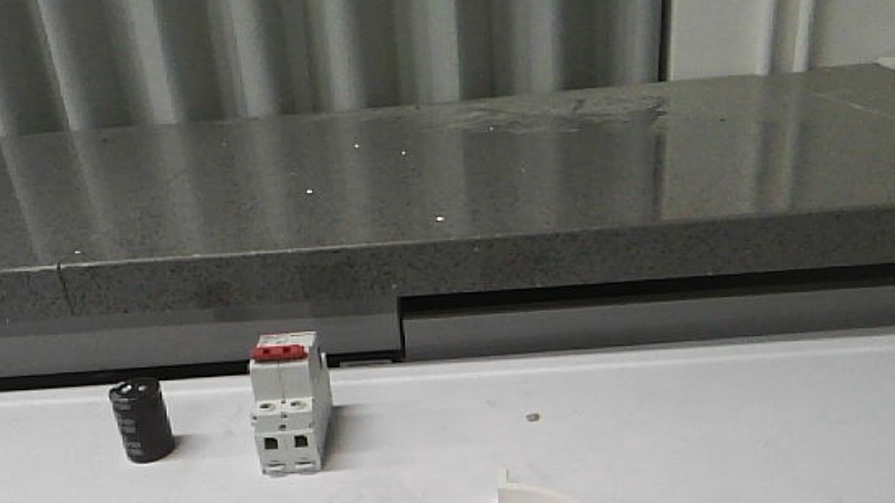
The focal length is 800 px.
Question: What's the overall length of the dark cylinder, in inches? Format: JSON
Answer: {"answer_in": 2.0}

